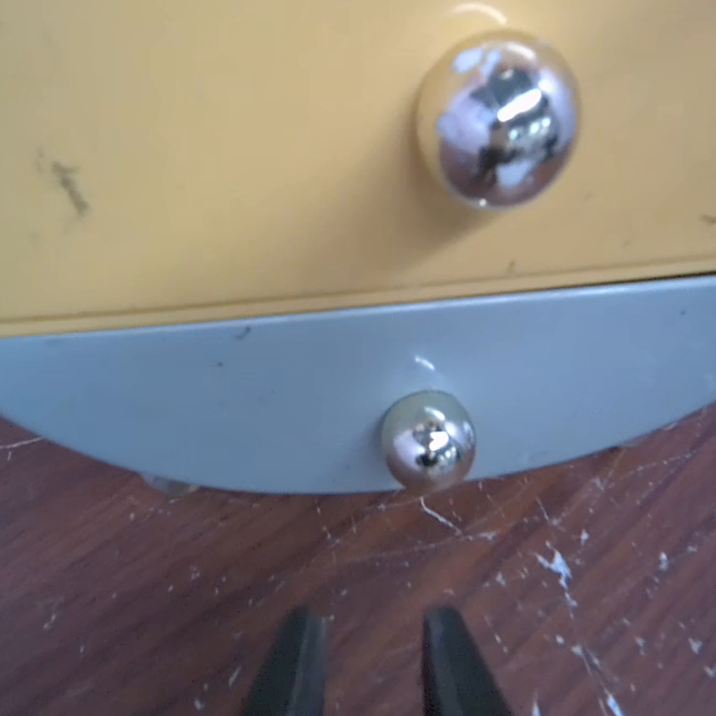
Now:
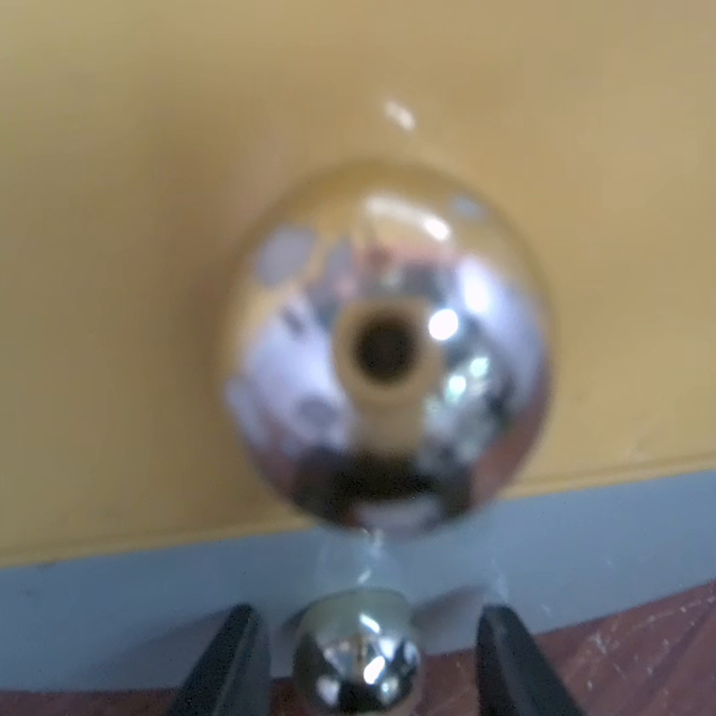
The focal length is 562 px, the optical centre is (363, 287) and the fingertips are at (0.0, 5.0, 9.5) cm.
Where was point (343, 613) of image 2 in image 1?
[418, 405]
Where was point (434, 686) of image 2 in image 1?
[472, 510]
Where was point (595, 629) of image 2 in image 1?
[595, 473]
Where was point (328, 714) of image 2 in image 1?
[409, 465]
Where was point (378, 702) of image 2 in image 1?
[440, 463]
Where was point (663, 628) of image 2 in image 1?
[648, 474]
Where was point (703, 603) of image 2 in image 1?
[681, 458]
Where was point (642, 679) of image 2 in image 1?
[631, 507]
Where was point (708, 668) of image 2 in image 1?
[683, 500]
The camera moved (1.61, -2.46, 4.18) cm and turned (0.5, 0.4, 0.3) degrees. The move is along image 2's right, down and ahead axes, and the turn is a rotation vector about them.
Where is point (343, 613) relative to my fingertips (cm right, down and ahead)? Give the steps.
Match in image 1: (418, 405)
Lens distortion: small
Without the rotation = (418, 405) rotated by (-0.5, -0.4, -0.3) degrees = (415, 410)
Parallax in y = 410 - 613 = -203 px
Pixels from centre = 410 - 287 = 123 px
Depth = (focal length * move down - pixels from centre * move ahead) / parallax = (562 * (-2.46) - 123 * 4.18) / (-203) = (-1382.52 - 514.14) / (-203) = -1896.66 / (-203) = 9.3 cm
Right of the camera: about -0.3 cm
Down from the camera: about 5.0 cm
Offset = (right, down, depth) - fingertips = (-0.3, 5.0, 9.3) - (0.0, 5.0, 9.5) = (-0.3, 0.0, -0.2) cm
Between the fingers? yes
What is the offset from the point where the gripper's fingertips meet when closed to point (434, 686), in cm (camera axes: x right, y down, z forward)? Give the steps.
Match in image 1: (472, 510)
Lens distortion: small
Without the rotation = (472, 510) rotated by (-0.5, -0.4, -0.3) degrees = (469, 515)
Parallax in y = 515 - 686 = -171 px
Pixels from centre = 515 - 287 = 228 px
Depth = (focal length * move down - pixels from centre * move ahead) / parallax = (562 * (-2.46) - 228 * 4.18) / (-171) = (-1382.52 - 953.04) / (-171) = -2335.56 / (-171) = 13.7 cm
Right of the camera: about 1.7 cm
Down from the camera: about 9.1 cm
Offset = (right, down, depth) - fingertips = (1.7, 9.1, 13.7) - (0.0, 5.0, 9.5) = (1.7, 4.1, 4.2) cm
Between the fingers? no
